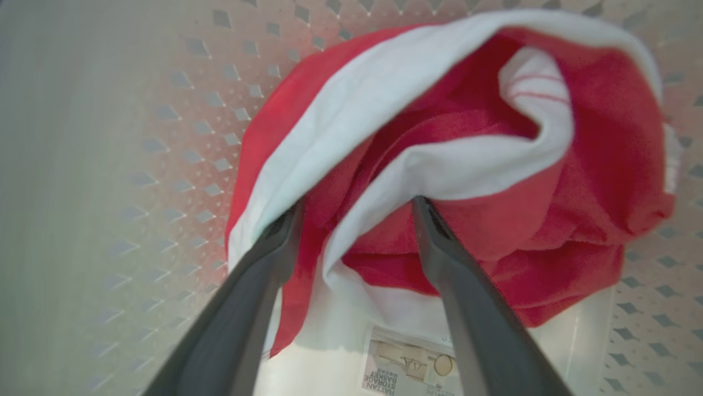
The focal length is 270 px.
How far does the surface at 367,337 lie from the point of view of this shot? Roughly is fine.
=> 18 centimetres
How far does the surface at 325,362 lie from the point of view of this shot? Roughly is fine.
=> 18 centimetres
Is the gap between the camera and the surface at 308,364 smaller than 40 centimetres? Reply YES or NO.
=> YES
